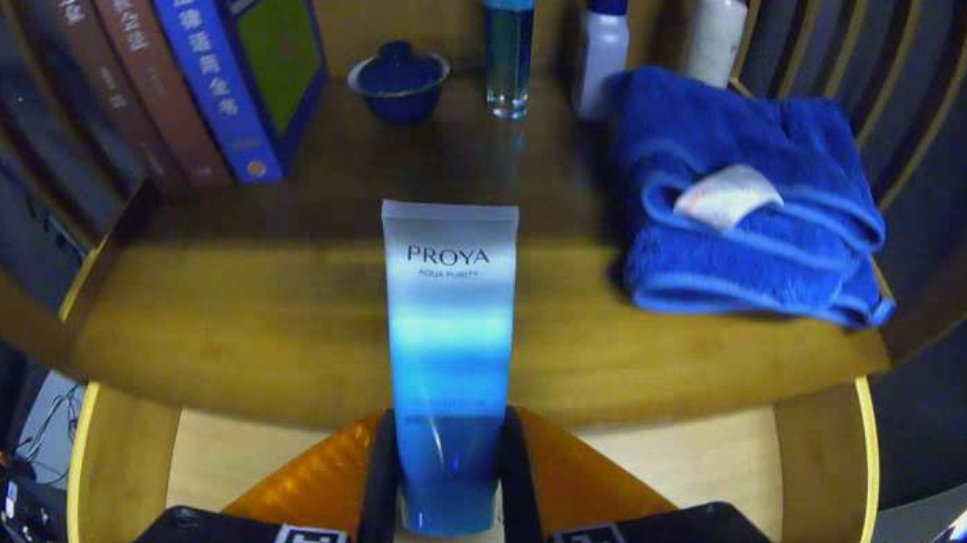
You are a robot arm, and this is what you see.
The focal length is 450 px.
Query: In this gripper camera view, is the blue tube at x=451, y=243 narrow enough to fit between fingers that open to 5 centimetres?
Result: yes
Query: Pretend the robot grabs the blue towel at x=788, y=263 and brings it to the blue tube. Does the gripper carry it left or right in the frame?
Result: left
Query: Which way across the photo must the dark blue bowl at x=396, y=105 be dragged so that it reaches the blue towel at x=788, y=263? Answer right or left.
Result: right
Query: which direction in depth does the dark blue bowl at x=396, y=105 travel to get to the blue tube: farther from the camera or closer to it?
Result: closer
